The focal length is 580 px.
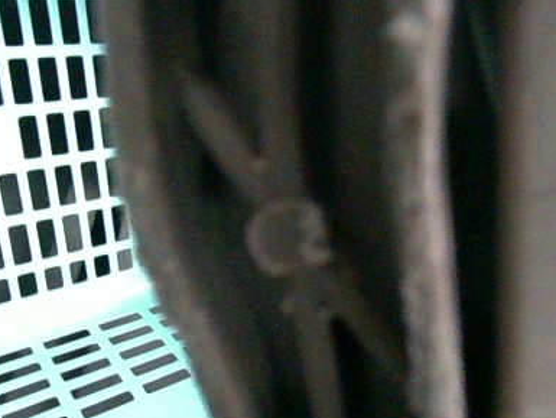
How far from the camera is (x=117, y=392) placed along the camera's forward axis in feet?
0.903

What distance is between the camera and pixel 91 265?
0.322 metres

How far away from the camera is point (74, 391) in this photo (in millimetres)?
275

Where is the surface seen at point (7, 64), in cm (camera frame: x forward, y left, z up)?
(27.3, 12.4, 6.6)

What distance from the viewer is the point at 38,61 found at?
0.281 metres

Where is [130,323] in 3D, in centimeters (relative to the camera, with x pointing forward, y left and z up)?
(32.1, 8.2, -6.4)

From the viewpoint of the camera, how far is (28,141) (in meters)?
0.287

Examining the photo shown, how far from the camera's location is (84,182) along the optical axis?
310 millimetres

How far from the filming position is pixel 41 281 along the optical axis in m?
0.310

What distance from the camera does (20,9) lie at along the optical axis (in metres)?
0.272

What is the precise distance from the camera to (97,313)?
0.328 meters
